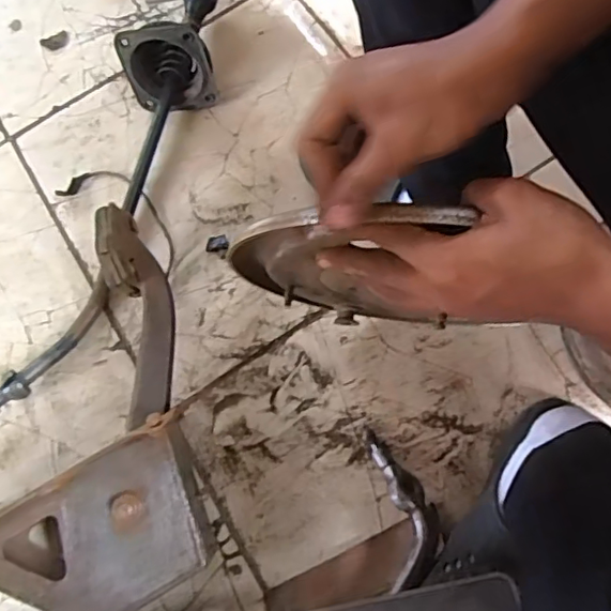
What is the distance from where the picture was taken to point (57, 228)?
69.3 cm

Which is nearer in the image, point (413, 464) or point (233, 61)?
point (413, 464)

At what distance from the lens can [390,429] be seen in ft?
2.028

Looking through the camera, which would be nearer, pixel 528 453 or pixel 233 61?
pixel 528 453

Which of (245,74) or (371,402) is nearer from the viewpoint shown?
(371,402)

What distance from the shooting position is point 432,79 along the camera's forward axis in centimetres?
31.1

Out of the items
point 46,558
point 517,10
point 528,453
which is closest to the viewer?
point 517,10

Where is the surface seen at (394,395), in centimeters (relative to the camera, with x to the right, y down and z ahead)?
(9.0, 9.1, 62.7)

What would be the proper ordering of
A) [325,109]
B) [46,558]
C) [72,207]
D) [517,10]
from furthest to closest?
[72,207] → [46,558] → [325,109] → [517,10]

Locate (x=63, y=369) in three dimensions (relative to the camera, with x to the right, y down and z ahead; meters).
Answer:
(-0.256, 0.068, 0.649)

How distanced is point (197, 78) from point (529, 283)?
0.528 metres

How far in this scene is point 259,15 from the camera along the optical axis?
75.7cm

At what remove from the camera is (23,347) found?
2.150ft

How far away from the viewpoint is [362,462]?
2.009 ft

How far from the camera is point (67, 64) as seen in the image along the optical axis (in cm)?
74.8

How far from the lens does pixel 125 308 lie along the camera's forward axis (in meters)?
0.665

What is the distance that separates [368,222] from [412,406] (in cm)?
31.5

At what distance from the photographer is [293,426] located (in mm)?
626

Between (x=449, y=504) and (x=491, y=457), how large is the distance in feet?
0.200

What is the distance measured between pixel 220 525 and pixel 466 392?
0.276 meters

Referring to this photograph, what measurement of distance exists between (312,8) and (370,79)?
50.2 centimetres

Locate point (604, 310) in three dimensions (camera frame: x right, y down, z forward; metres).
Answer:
(0.146, 0.002, 0.301)

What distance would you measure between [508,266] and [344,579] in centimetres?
38.5
